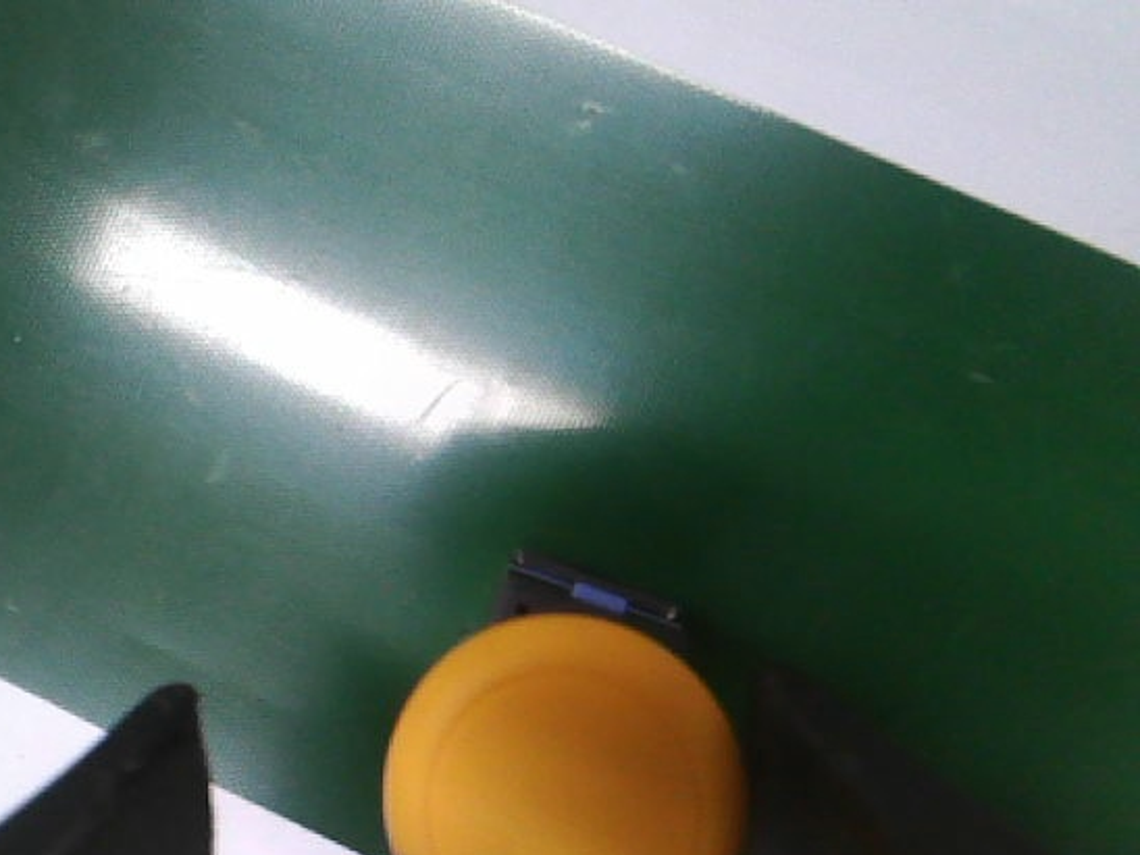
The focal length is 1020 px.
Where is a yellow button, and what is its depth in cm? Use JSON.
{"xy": [564, 789], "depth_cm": 10.3}
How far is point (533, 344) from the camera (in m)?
0.18
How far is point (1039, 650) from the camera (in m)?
0.17
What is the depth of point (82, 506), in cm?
18.9
